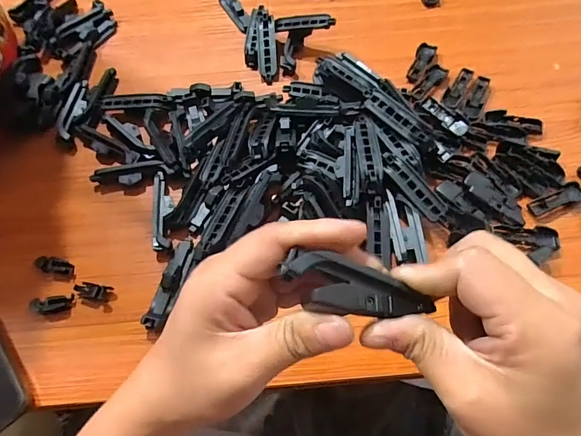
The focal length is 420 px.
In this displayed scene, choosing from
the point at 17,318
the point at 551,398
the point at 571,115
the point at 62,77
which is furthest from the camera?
the point at 62,77

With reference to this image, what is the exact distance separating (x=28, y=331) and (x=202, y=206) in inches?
6.39

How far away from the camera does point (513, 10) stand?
45.9 centimetres

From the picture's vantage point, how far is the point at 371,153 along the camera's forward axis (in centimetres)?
34.4

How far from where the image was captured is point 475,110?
1.284 feet

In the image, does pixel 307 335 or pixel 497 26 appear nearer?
pixel 307 335

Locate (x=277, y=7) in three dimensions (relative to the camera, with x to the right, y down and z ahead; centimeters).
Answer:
(-1.4, -23.7, 47.1)

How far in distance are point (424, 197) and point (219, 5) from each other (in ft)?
1.091

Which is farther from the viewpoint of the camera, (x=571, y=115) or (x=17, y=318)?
(x=571, y=115)

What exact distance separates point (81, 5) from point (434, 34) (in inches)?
16.06

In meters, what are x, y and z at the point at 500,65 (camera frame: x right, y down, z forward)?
(0.211, -0.153, 0.420)

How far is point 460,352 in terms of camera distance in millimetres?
168

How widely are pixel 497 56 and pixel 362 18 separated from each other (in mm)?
147

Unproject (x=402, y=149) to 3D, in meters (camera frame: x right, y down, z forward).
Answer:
(0.093, -0.057, 0.349)

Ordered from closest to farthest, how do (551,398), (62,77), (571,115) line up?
1. (551,398)
2. (571,115)
3. (62,77)

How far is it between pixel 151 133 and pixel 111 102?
2.34 inches

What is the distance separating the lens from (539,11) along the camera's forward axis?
1.489 feet

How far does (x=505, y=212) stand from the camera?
0.335 meters

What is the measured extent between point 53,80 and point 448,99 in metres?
0.399

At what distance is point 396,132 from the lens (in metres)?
0.354

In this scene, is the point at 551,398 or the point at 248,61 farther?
the point at 248,61

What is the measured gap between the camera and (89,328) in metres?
0.320

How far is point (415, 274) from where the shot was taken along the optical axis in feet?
0.586
